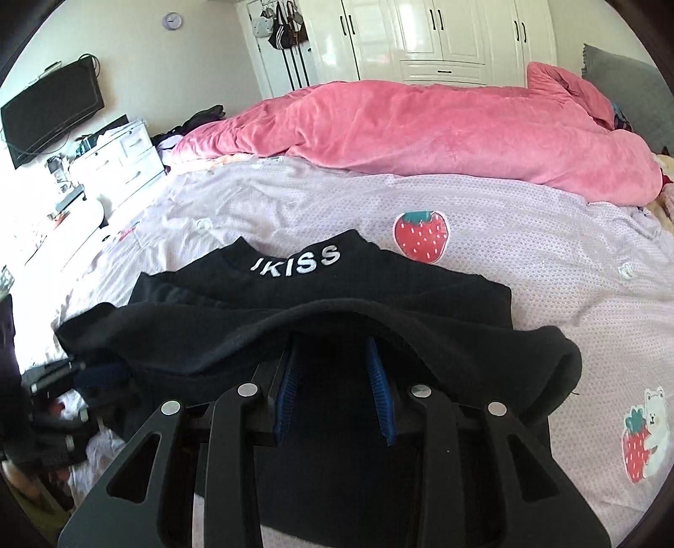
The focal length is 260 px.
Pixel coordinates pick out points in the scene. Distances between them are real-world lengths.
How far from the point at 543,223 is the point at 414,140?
19.5 cm

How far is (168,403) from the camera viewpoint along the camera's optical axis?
0.211 feet

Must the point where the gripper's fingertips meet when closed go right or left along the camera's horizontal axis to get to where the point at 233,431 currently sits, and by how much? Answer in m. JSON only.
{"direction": "left", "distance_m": 0.028}

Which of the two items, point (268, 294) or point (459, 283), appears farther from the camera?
point (268, 294)

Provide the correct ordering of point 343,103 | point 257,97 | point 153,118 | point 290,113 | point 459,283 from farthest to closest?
1. point 257,97
2. point 153,118
3. point 290,113
4. point 343,103
5. point 459,283

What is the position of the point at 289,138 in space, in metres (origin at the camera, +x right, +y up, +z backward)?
(-0.097, 0.295, -0.490)

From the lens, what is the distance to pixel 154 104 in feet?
4.496

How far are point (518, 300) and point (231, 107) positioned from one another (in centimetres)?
309.8

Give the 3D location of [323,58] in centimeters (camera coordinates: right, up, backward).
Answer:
(-10.3, 205.5, -178.4)

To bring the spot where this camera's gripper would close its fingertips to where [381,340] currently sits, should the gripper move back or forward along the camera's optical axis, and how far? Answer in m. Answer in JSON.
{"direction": "back", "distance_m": 0.019}

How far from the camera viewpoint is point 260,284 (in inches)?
9.53

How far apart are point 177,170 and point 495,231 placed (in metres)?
0.954

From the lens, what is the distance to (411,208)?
28.3 centimetres

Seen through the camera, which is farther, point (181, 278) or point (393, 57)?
point (393, 57)

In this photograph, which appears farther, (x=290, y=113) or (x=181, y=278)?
(x=290, y=113)

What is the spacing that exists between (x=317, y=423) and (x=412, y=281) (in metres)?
0.131

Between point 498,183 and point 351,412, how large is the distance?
12.77 inches

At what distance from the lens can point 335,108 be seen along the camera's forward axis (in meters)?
0.397

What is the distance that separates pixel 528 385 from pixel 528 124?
330 mm

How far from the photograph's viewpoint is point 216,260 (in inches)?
10.56

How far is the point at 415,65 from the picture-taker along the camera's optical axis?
1642 millimetres

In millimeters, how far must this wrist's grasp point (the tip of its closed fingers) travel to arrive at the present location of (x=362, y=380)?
25

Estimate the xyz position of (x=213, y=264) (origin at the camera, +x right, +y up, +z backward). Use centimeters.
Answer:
(-13.5, 1.4, -26.6)

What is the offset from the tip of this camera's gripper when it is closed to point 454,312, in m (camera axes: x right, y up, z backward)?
(0.085, 0.011, -0.043)

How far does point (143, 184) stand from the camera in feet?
4.010

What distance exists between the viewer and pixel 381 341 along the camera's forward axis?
0.110 m

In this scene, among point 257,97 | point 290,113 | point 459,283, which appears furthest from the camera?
point 257,97
